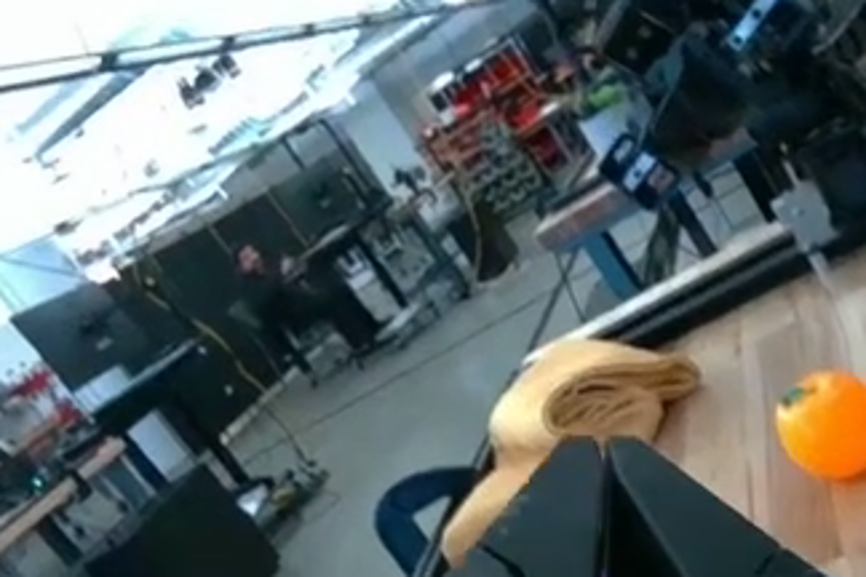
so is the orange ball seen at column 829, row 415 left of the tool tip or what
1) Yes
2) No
2) No

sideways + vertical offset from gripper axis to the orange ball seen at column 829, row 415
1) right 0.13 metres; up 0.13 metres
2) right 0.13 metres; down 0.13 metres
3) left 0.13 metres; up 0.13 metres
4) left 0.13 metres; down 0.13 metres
2) right 0.13 metres; down 0.13 metres

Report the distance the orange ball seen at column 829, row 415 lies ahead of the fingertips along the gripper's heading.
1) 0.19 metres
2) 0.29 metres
2) 0.29 metres

